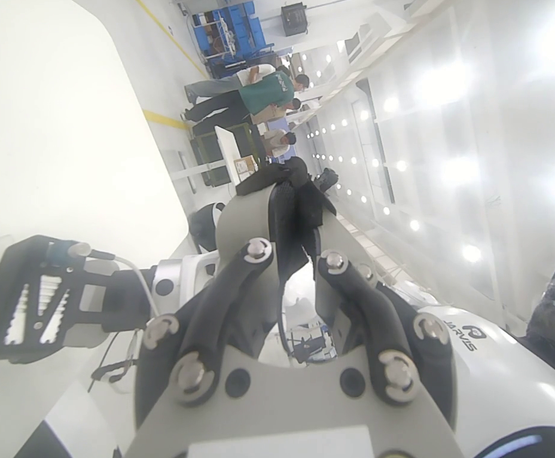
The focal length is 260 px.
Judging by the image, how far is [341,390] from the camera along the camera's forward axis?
69 mm

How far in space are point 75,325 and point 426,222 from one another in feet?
19.177

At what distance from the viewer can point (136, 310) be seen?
0.887 feet

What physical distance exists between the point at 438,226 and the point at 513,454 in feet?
17.804

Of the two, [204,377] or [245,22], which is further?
[245,22]

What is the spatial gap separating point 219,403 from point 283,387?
1.5cm

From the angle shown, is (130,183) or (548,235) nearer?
(130,183)

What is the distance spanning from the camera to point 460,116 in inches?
125.33

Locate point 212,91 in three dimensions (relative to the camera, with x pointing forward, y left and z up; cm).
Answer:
(307.4, 75.7, 166.6)

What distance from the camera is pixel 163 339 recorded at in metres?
0.084

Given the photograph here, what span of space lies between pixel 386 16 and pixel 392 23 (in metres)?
0.137

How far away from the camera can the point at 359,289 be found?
89 mm

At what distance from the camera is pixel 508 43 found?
220.7 cm

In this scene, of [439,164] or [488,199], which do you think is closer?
[488,199]

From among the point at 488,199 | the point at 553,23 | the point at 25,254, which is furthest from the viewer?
the point at 488,199

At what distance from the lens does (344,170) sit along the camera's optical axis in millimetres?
7366

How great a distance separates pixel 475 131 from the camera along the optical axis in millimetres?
3018

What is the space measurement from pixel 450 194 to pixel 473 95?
5.538ft

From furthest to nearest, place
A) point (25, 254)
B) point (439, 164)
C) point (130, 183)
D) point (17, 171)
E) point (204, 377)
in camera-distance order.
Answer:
point (439, 164)
point (130, 183)
point (17, 171)
point (25, 254)
point (204, 377)

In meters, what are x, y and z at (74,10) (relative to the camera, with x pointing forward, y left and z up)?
(0.437, 0.339, 0.372)

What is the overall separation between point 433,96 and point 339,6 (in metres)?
2.053

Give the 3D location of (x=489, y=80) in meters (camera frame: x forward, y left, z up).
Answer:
(2.569, -2.401, 1.677)

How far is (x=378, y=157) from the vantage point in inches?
232.35
